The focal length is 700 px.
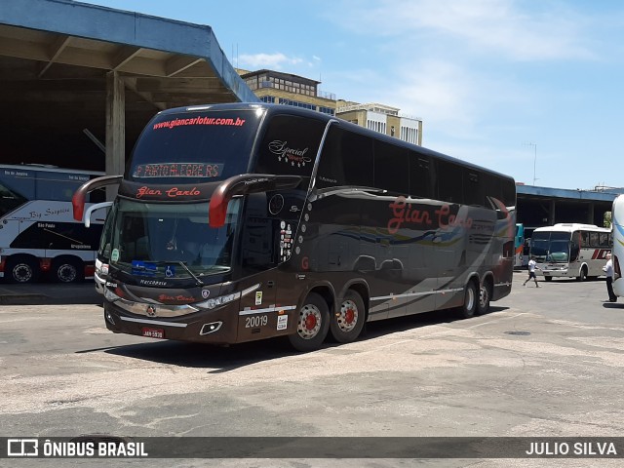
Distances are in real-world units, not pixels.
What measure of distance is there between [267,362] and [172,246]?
2.34 meters

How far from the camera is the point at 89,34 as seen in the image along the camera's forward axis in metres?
19.2

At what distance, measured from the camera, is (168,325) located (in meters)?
10.2

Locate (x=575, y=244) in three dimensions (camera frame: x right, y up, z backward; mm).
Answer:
(15767, -612, -41938)

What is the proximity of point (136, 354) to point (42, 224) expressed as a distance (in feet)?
57.7

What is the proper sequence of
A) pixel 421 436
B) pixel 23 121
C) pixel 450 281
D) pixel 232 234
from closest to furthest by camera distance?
pixel 421 436 < pixel 232 234 < pixel 450 281 < pixel 23 121

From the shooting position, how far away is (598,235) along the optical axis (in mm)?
43781

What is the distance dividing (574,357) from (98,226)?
21.3 metres

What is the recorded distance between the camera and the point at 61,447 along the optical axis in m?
6.09

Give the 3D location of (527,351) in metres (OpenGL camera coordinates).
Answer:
(3.87, -2.11, -12.58)

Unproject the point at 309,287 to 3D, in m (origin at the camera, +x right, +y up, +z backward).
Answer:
(-0.04, -0.88, -11.58)

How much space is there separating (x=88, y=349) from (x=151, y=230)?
8.79 ft

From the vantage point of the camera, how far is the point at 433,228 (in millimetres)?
16094

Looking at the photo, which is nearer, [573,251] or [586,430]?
[586,430]

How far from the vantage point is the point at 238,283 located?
10078 millimetres

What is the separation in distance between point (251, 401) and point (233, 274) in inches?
96.2

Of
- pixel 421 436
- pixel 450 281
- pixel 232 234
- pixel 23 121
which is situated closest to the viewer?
pixel 421 436

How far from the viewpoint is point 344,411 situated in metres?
7.61

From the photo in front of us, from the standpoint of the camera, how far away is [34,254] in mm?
26953

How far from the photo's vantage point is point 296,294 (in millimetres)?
11297

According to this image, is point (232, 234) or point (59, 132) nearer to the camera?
point (232, 234)

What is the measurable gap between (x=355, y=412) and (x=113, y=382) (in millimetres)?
3271

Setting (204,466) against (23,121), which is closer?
(204,466)
